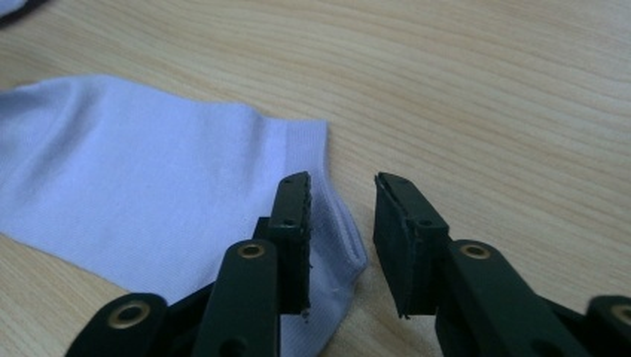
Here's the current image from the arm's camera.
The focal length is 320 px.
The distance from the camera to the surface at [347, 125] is 13.7 centimeters.
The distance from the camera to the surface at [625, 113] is 12.9 centimeters.
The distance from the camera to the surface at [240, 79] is 15.4 centimeters.
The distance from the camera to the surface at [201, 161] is 13.5 centimeters.
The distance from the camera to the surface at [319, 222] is 9.8 centimeters.
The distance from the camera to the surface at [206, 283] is 9.5 centimeters.
